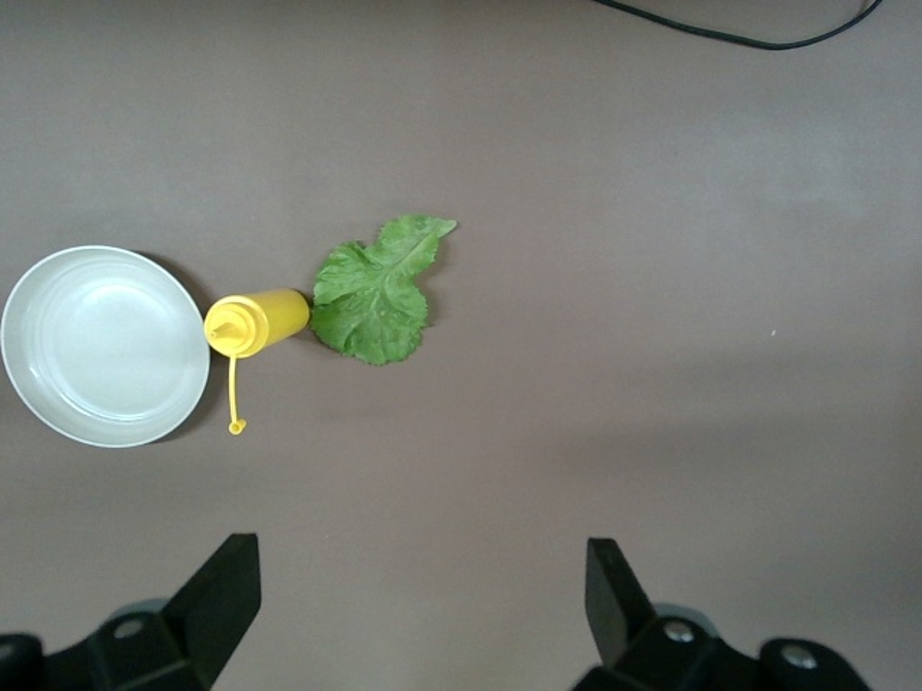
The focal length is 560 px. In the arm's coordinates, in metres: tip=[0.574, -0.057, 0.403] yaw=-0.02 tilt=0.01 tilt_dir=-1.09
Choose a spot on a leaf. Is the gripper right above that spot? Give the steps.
Leaf: pixel (369, 305)
Where the gripper would land: (447, 356)
Offset right in the image ≈ -0.074 m
Offset up in the image ≈ 0.053 m
Image right, in the arm's axes = (cos(yaw), sin(yaw)) = (cos(-0.02), sin(-0.02)) = (1.000, -0.020)
Image up, in the arm's axes = (-sin(yaw), cos(yaw)) = (0.020, 1.000)
Move = offset right × image right + offset up × image up = -0.074 × (1.000, -0.020) + 0.053 × (0.020, 1.000) = (-0.073, 0.054) m
New position = tip + move = (0.574, -0.057) + (-0.073, 0.054) = (0.501, -0.003) m
Distance to move = √((-0.073)² + 0.054²) = 0.091 m
Lined up (within 0.02 m)? 0.091 ≥ 0.02, so no
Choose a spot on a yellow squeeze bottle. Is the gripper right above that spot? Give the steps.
Yellow squeeze bottle: pixel (251, 323)
Where the gripper would land: (447, 356)
Offset right in the image ≈ -0.140 m
Offset up in the image ≈ 0.048 m
Image right, in the arm's axes = (cos(yaw), sin(yaw)) = (cos(-0.02), sin(-0.02)) = (1.000, -0.020)
Image up, in the arm's axes = (-sin(yaw), cos(yaw)) = (0.020, 1.000)
Move = offset right × image right + offset up × image up = -0.140 × (1.000, -0.020) + 0.048 × (0.020, 1.000) = (-0.139, 0.051) m
New position = tip + move = (0.574, -0.057) + (-0.139, 0.051) = (0.435, -0.006) m
Distance to move = √((-0.139)² + 0.051²) = 0.148 m
Lined up (within 0.02 m)? 0.148 ≥ 0.02, so no
